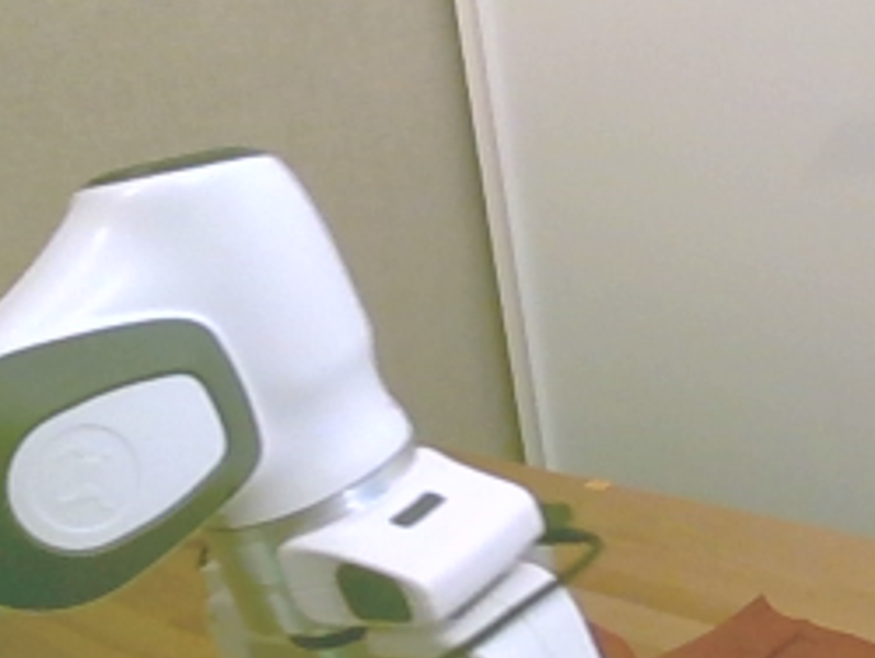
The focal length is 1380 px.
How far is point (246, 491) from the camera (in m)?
0.502
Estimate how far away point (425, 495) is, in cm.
51.9
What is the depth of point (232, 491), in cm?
47.9
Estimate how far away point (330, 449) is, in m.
0.511
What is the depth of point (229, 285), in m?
0.489
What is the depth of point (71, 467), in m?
0.436
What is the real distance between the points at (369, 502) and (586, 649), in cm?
9.8
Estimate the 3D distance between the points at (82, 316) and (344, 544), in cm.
12.3
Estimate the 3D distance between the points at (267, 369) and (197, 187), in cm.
6.9
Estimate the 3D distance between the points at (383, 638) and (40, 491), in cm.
15.8
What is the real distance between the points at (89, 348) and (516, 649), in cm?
18.0
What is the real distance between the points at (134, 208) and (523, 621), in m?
0.201
